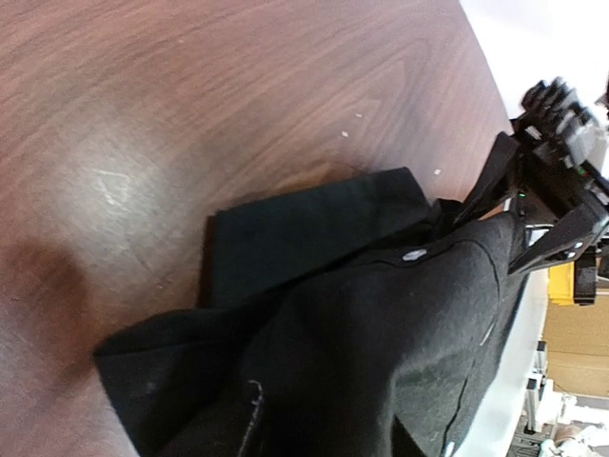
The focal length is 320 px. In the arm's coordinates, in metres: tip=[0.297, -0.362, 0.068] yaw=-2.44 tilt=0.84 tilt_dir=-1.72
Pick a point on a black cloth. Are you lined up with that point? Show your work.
Black cloth: at (381, 333)
Spot straight below the gripper: (232, 360)
Error right in the picture ≈ 0.011 m
Error up in the picture ≈ 0.024 m
Picture right, in the arm's axes = (cos(yaw), sin(yaw)) = (cos(-2.44), sin(-2.44)) = (-0.764, -0.645)
Picture up, in the arm's axes = (-sin(yaw), cos(yaw)) = (0.645, -0.764)
Move = error right · picture right + error up · picture up = 0.011 · (-0.764, -0.645) + 0.024 · (0.645, -0.764) = (0.007, -0.025) m
Target = tip + move = (0.297, -0.362) + (0.007, -0.025) = (0.304, -0.387) m
Distance to move = √(0.007² + (-0.025)²) = 0.026 m
Lined up (within 0.02 m)? 0.026 ≥ 0.02, so no
